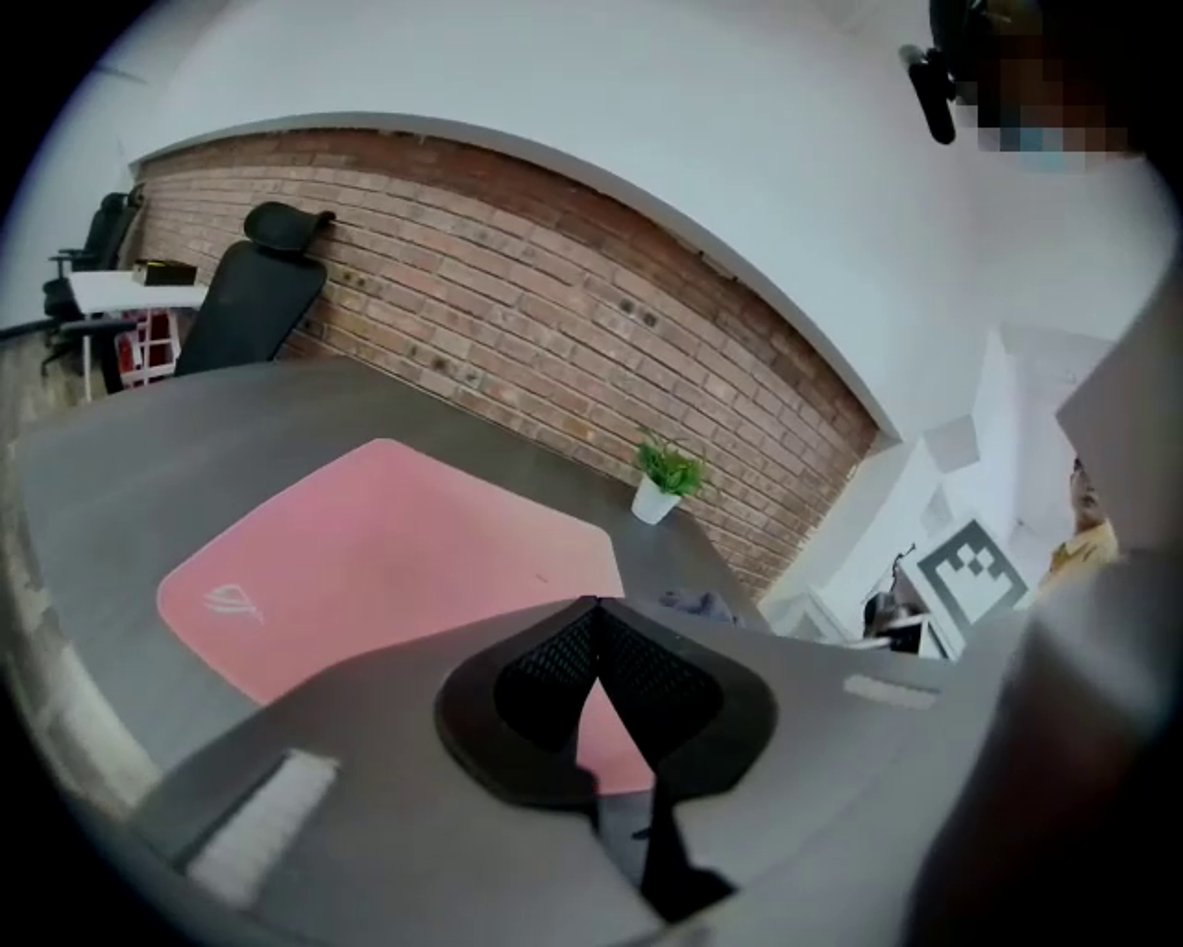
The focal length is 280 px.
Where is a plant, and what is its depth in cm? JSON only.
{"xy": [675, 472], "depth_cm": 64.6}
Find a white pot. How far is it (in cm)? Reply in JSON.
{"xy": [651, 504], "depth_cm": 64.6}
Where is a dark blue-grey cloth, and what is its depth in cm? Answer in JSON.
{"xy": [695, 603], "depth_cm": 18.2}
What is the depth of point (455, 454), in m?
0.495
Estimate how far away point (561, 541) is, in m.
0.425
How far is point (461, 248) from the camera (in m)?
0.583
